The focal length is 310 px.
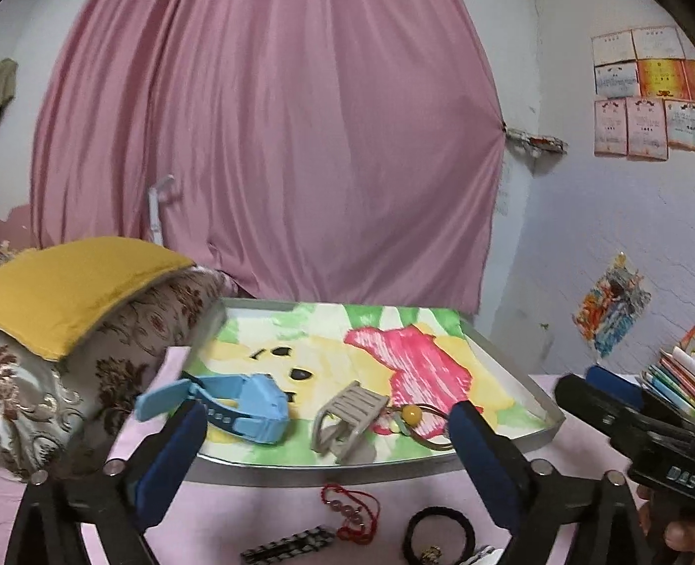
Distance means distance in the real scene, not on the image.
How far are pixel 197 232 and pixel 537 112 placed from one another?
1828mm

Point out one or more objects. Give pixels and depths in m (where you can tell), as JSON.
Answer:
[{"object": "metal tray", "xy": [382, 472], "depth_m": 0.171}, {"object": "patterned pillow", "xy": [35, 395]}, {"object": "black hair tie", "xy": [437, 536]}, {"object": "pink curtain", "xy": [273, 146], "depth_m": 1.145}, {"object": "red cord bracelet", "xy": [352, 510]}, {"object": "blue watch", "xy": [253, 409]}]

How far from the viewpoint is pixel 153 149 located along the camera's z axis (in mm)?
1064

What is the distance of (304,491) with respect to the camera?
16.4 centimetres

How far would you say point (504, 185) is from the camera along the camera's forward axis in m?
1.33

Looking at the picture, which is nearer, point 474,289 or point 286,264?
point 286,264

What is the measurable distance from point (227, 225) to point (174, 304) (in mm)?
649

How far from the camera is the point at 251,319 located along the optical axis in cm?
36.8

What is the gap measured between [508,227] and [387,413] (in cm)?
145.6

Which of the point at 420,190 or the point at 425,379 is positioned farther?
the point at 420,190

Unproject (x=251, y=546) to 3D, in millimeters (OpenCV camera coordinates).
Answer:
(-52, 147, 117)

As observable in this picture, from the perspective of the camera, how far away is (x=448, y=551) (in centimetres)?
12.8

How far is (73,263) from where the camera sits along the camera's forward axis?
407 millimetres

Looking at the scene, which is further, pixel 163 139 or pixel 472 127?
pixel 472 127

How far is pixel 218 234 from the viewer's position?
124.7cm

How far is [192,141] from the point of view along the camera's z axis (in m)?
1.11

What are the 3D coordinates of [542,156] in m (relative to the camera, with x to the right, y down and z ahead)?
(1.009, -0.681, 1.250)

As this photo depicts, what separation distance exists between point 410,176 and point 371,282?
1.659ft
